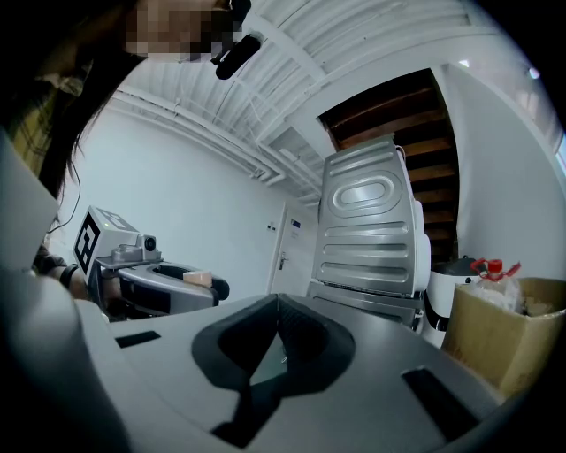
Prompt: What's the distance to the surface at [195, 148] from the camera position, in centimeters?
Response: Approx. 153.6 cm

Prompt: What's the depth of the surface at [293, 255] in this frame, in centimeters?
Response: Approx. 250.0 cm

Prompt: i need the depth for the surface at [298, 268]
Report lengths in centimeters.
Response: Approx. 254.3 cm

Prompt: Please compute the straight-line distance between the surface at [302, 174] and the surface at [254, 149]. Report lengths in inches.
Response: Approx. 31.9 in

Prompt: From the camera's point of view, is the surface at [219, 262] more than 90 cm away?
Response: Yes

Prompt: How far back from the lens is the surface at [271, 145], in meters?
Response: Approx. 1.762 m

